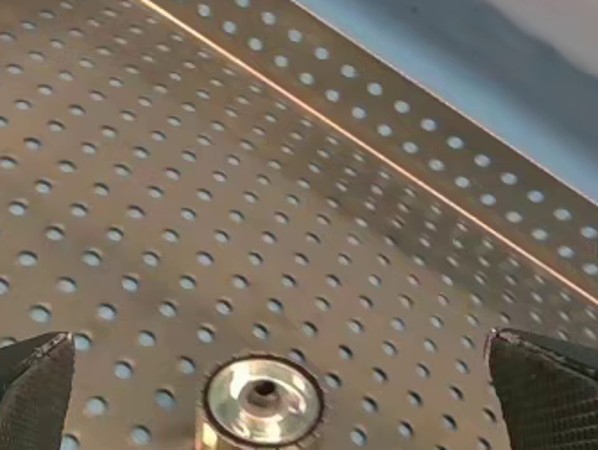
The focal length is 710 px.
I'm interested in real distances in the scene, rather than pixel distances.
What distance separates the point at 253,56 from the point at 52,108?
0.12 m

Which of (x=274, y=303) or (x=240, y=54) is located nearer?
(x=274, y=303)

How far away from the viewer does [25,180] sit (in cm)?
25.1

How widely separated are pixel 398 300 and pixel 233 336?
3.48 inches

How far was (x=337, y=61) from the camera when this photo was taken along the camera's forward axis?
14.28 inches

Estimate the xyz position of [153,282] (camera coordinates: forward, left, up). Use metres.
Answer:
(0.249, 0.052, -0.020)

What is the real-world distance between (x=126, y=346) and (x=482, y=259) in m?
0.20

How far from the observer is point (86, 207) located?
0.26 metres

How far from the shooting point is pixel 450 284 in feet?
1.11

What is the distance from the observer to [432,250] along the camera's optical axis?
0.35 m

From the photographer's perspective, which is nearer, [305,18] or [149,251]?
[149,251]

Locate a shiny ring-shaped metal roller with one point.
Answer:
(256, 422)

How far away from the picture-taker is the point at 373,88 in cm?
36.5

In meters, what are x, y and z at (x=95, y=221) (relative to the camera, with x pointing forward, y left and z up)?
(0.254, 0.074, 0.001)

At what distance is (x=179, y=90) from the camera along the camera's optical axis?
0.34m

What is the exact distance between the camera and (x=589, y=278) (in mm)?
382

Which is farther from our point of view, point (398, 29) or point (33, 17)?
point (398, 29)

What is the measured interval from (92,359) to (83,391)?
12 mm
